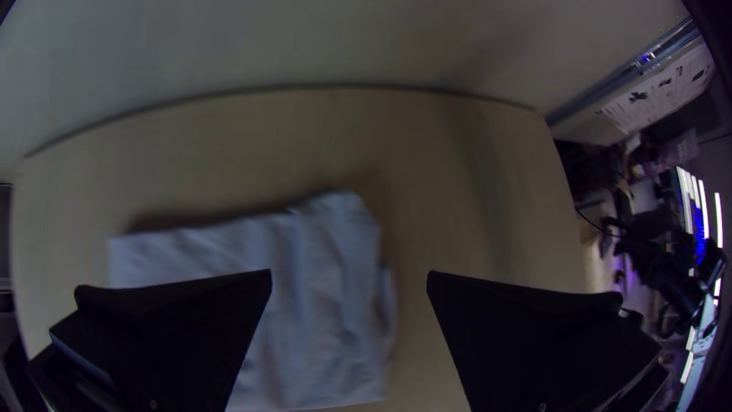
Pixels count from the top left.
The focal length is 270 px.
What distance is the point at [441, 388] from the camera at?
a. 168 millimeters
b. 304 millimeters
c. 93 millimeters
b
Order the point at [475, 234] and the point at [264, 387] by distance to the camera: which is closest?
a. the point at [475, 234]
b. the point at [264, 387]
b
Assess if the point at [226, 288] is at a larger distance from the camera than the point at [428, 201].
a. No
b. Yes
a
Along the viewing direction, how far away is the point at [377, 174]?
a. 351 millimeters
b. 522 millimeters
a
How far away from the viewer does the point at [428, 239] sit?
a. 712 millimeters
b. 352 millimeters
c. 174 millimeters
b
